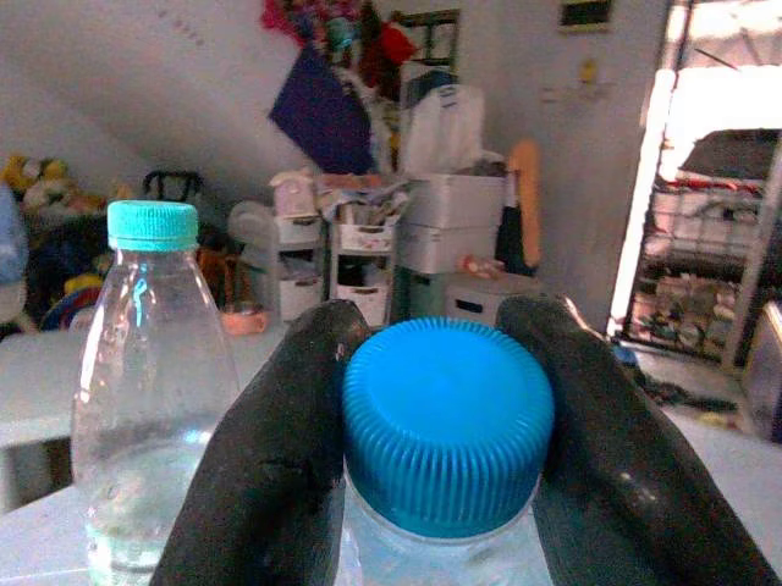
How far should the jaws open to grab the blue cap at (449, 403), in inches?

roughly 1.1 inches

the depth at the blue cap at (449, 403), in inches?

roughly 2.6 inches

